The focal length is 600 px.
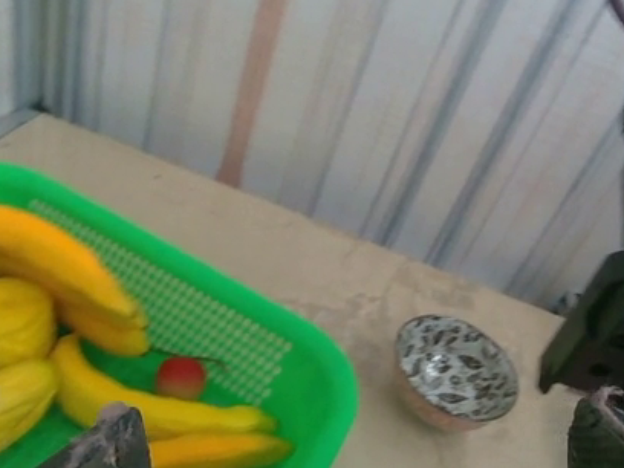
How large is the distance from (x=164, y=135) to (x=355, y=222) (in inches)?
10.84

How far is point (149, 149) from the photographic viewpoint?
80.7cm

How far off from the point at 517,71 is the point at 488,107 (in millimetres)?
52

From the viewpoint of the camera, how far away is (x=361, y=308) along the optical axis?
2.081 feet

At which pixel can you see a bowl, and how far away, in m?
(458, 370), 0.571 m

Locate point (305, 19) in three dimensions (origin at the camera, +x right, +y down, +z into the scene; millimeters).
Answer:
(-7, -241, 666)

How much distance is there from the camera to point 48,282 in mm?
434

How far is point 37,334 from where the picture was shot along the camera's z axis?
43.4cm

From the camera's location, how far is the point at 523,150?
26.99 inches

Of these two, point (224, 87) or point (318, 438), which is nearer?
point (318, 438)

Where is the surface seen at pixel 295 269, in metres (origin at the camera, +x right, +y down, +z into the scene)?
(-0.016, 0.039, 0.654)

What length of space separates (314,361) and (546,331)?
1.227ft

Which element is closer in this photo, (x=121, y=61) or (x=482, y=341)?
(x=482, y=341)

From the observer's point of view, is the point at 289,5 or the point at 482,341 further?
the point at 289,5

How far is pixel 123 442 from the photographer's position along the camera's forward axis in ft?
0.273

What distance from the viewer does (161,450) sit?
0.408m

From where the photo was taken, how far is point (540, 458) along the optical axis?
543mm

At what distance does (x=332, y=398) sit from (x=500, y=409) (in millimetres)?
176
